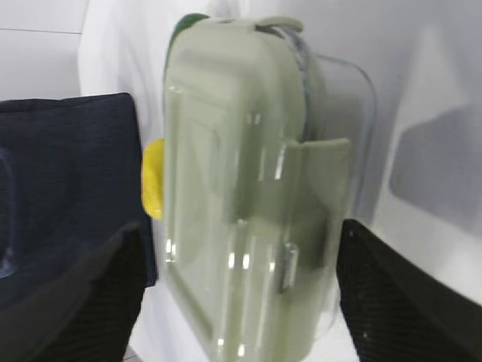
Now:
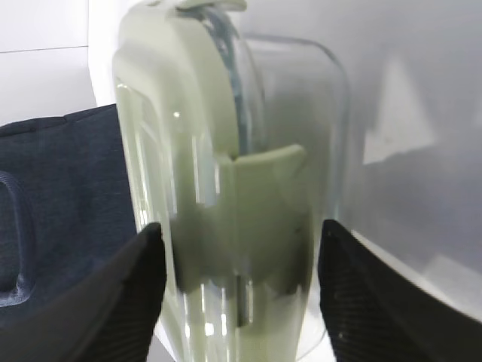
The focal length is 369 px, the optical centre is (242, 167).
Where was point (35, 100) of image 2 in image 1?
[18, 80]
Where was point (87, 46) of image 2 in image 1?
[80, 33]
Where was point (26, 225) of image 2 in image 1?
[20, 200]
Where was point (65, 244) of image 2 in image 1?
[52, 224]
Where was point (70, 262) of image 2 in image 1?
[55, 242]
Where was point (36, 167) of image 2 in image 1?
[31, 145]
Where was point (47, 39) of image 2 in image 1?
[42, 21]
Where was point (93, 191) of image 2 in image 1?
[85, 175]
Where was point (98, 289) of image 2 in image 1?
on the gripper
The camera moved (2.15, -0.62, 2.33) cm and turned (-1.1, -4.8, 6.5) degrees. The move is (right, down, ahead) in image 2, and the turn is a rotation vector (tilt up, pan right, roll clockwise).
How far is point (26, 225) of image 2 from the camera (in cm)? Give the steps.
In image 1: (20, 200)
Lens distortion: small
Corrected for the turn = (20, 200) rotated by (1.1, 4.8, -6.5) degrees = (65, 214)
Parallax in x = 65 - 26 = 39 px
Pixels from centre = 65 - 242 = -177 px
Depth = (focal length * move right - pixels from centre * move ahead) / parallax = (369 * 2.15 - (-177) * 2.33) / 39 = (793.35 - (-412.41)) / 39 = 1205.76 / 39 = 30.9 cm
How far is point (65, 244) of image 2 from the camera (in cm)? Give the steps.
In image 1: (52, 224)
Lens distortion: small
Corrected for the turn = (52, 224) rotated by (1.1, 4.8, -6.5) degrees = (97, 233)
Parallax in x = 97 - 65 = 32 px
Pixels from centre = 97 - 242 = -145 px
Depth = (focal length * move right - pixels from centre * move ahead) / parallax = (369 * 2.15 - (-145) * 2.33) / 32 = (793.35 - (-337.85)) / 32 = 1131.2 / 32 = 35.4 cm
